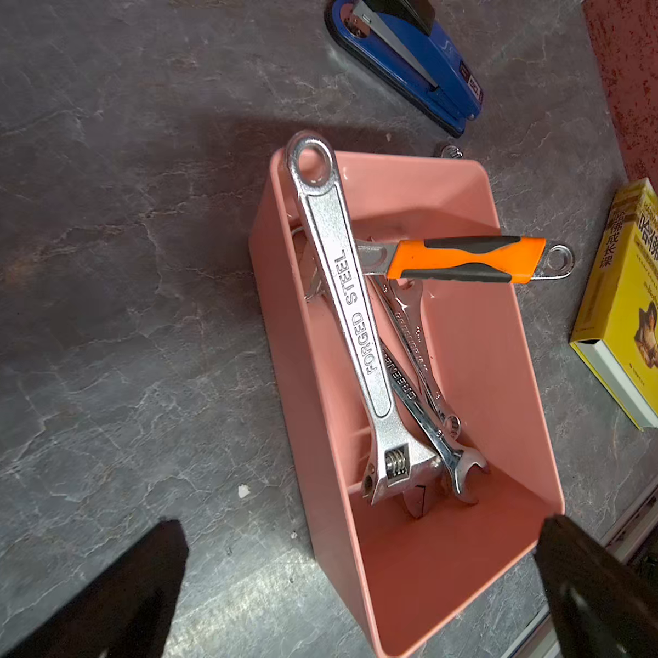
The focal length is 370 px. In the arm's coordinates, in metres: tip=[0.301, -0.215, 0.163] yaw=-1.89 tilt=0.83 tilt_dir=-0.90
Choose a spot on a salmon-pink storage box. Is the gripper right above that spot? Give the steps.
Salmon-pink storage box: pixel (408, 569)
Spot straight below the gripper: (233, 461)
Gap right in the picture ≈ 0.096 m
Gap up in the picture ≈ -0.061 m
Picture right, in the arm's axes = (cos(yaw), sin(yaw)) = (cos(-1.89), sin(-1.89)) = (-0.314, -0.949)
Picture up, in the arm's axes = (-sin(yaw), cos(yaw)) = (0.949, -0.314)
Move = gap right * picture right + gap up * picture up = 0.096 * (-0.314, -0.949) + (-0.061) * (0.949, -0.314) = (-0.088, -0.072) m
Goal = tip + move = (0.301, -0.215) + (-0.088, -0.072) = (0.213, -0.287) m
Length of the move = sqrt((-0.088)^2 + (-0.072)^2) = 0.114 m
Lined up (within 0.02 m)? 0.114 >= 0.02, so no
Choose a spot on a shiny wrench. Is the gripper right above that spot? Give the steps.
Shiny wrench: pixel (404, 464)
Spot straight below the gripper: (233, 461)
Gap right in the picture ≈ 0.110 m
Gap up in the picture ≈ -0.008 m
Picture right, in the arm's axes = (cos(yaw), sin(yaw)) = (cos(-1.89), sin(-1.89)) = (-0.314, -0.949)
Picture up, in the arm's axes = (-sin(yaw), cos(yaw)) = (0.949, -0.314)
Move = gap right * picture right + gap up * picture up = 0.110 * (-0.314, -0.949) + (-0.008) * (0.949, -0.314) = (-0.042, -0.102) m
Goal = tip + move = (0.301, -0.215) + (-0.042, -0.102) = (0.259, -0.317) m
Length of the move = sqrt((-0.042)^2 + (-0.102)^2) = 0.110 m
Lined up (within 0.02 m)? 0.110 >= 0.02, so no
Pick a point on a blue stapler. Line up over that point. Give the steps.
Blue stapler: pixel (390, 33)
Spot straight below the gripper: (233, 461)
Gap right in the picture ≈ 0.098 m
Gap up in the picture ≈ 0.313 m
Picture right, in the arm's axes = (cos(yaw), sin(yaw)) = (cos(-1.89), sin(-1.89)) = (-0.314, -0.949)
Picture up, in the arm's axes = (-sin(yaw), cos(yaw)) = (0.949, -0.314)
Move = gap right * picture right + gap up * picture up = 0.098 * (-0.314, -0.949) + 0.313 * (0.949, -0.314) = (0.266, -0.191) m
Goal = tip + move = (0.301, -0.215) + (0.266, -0.191) = (0.567, -0.406) m
Length of the move = sqrt(0.266^2 + (-0.191)^2) = 0.327 m
Lined up to begin with (within 0.02 m)? 0.327 >= 0.02, so no
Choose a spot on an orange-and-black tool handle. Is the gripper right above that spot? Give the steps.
Orange-and-black tool handle: pixel (495, 259)
Spot straight below the gripper: (233, 461)
Gap right in the picture ≈ 0.135 m
Gap up in the picture ≈ 0.116 m
Picture right, in the arm's axes = (cos(yaw), sin(yaw)) = (cos(-1.89), sin(-1.89)) = (-0.314, -0.949)
Picture up, in the arm's axes = (-sin(yaw), cos(yaw)) = (0.949, -0.314)
Move = gap right * picture right + gap up * picture up = 0.135 * (-0.314, -0.949) + 0.116 * (0.949, -0.314) = (0.068, -0.165) m
Goal = tip + move = (0.301, -0.215) + (0.068, -0.165) = (0.369, -0.380) m
Length of the move = sqrt(0.068^2 + (-0.165)^2) = 0.178 m
Lined up (within 0.02 m)? 0.178 >= 0.02, so no
